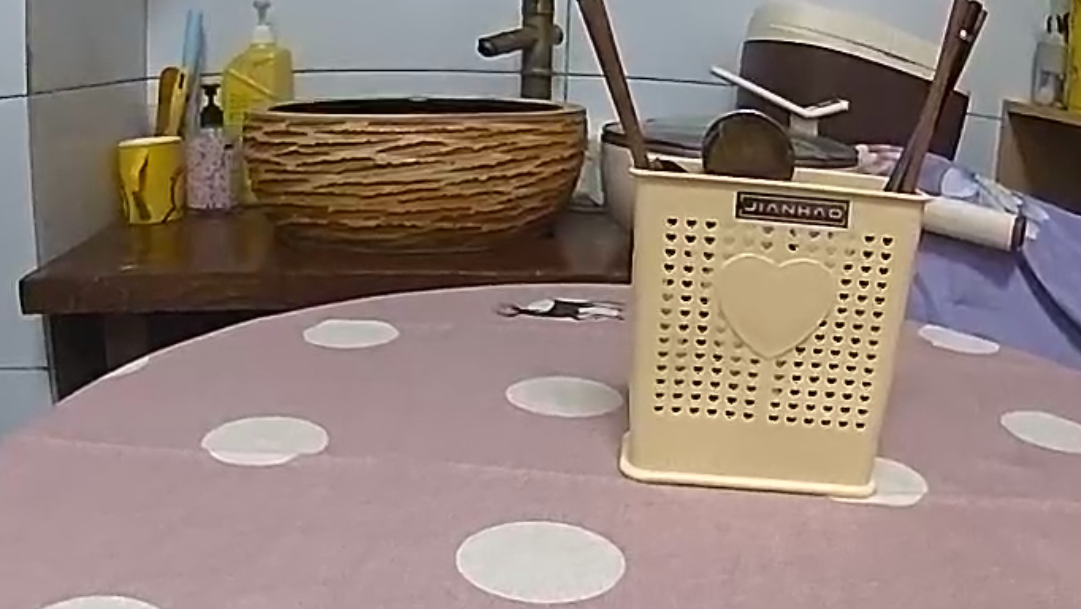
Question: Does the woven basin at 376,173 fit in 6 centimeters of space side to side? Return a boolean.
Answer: False

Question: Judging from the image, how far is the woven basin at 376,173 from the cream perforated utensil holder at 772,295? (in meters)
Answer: 0.556 meters

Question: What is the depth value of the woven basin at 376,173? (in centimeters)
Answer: 90.5 centimeters

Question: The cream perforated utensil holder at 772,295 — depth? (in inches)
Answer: 17.3 inches

